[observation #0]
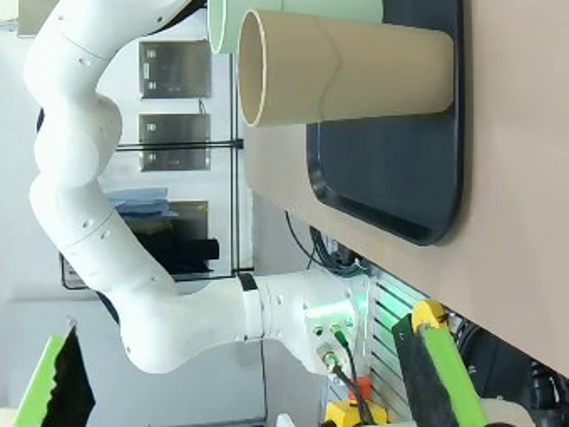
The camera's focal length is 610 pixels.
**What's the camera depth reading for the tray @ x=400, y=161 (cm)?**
55.0

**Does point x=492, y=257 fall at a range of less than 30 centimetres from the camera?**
no

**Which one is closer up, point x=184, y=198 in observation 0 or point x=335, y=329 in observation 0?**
point x=335, y=329 in observation 0

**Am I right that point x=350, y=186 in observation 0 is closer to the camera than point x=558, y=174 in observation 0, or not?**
no

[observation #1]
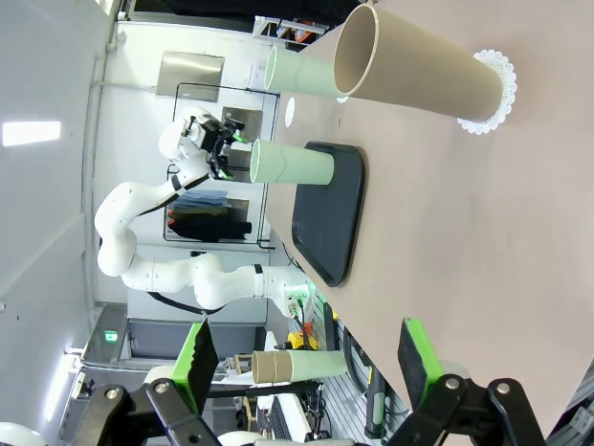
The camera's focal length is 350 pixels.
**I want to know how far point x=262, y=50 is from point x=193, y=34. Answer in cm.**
99.2

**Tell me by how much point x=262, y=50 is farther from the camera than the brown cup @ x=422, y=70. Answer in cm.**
420.8

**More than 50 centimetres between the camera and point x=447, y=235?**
no

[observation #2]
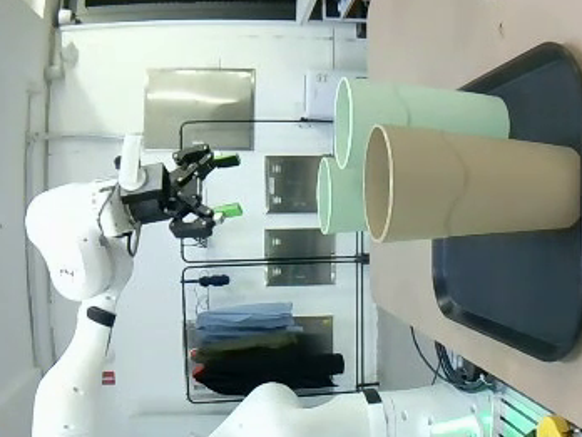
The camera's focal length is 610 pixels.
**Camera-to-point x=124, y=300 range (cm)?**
450.7

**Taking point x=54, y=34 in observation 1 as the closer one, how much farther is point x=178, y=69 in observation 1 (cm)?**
199.6

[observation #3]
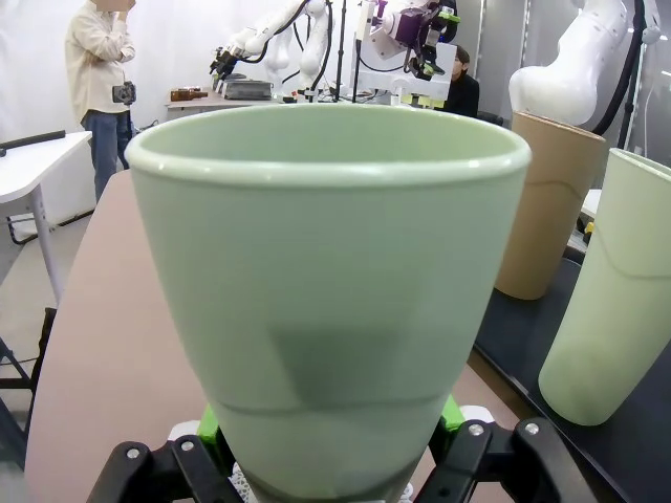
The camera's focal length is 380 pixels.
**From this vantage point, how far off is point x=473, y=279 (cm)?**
6.2

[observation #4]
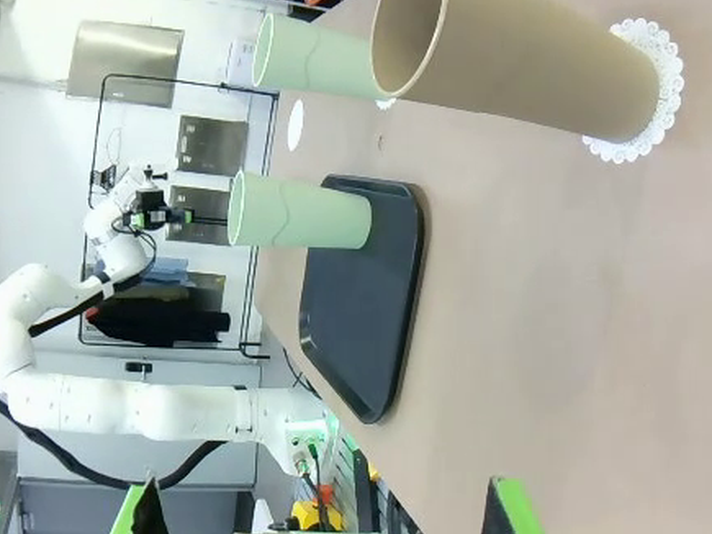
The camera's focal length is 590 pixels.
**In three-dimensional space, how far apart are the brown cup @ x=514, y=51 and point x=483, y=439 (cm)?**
30.4

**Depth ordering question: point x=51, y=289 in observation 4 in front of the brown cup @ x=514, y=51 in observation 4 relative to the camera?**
no

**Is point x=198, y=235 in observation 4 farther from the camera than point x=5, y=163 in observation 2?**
yes

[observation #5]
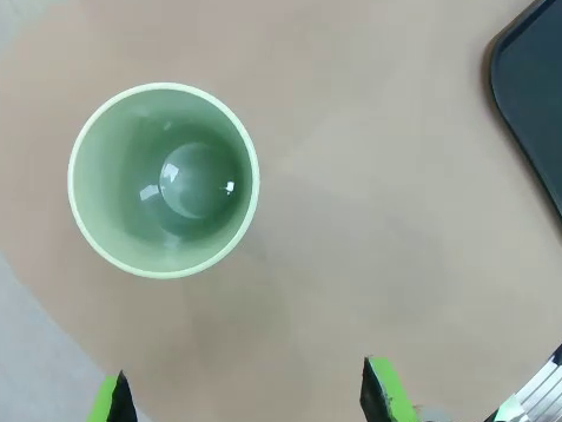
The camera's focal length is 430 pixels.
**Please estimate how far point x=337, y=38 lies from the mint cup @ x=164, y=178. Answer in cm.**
18.6

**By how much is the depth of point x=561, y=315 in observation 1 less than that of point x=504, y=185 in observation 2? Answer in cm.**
18.9

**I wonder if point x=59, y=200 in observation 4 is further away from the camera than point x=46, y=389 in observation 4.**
yes

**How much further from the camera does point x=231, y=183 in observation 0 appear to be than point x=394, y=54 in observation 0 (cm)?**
414.2

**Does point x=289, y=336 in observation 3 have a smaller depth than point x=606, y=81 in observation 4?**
yes

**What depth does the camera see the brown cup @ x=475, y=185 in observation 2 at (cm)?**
40.6

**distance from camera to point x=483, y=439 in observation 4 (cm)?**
45.4

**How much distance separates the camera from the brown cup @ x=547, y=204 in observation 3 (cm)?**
26.5

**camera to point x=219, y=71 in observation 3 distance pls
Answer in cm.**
185.0

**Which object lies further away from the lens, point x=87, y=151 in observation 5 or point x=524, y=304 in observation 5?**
point x=524, y=304 in observation 5

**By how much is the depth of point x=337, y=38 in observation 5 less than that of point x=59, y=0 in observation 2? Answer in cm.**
422.8

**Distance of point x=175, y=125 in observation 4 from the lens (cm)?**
446.0

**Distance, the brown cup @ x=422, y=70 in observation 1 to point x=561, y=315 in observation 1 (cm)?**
23.3

